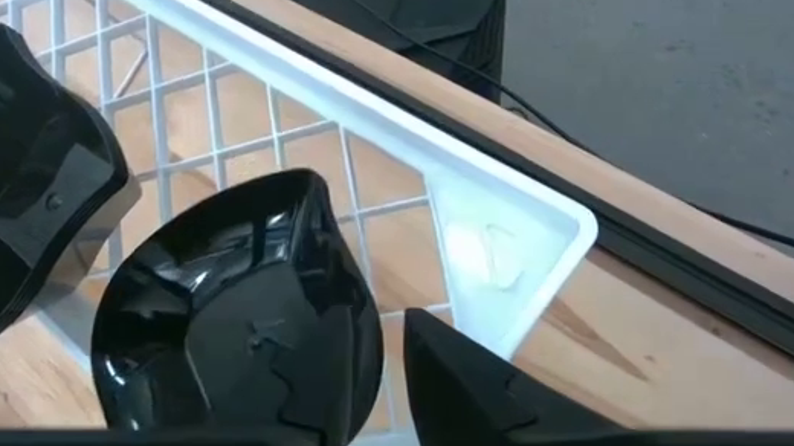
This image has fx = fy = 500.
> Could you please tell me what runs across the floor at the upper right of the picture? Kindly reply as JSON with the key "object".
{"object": "black cable"}
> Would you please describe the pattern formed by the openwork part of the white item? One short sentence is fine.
Its thin white bars cross to form a grid with open gaps.
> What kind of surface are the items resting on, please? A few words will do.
A light wooden tabletop
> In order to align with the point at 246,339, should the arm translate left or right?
Left.
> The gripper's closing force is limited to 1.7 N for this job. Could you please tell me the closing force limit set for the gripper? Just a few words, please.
1.7 N
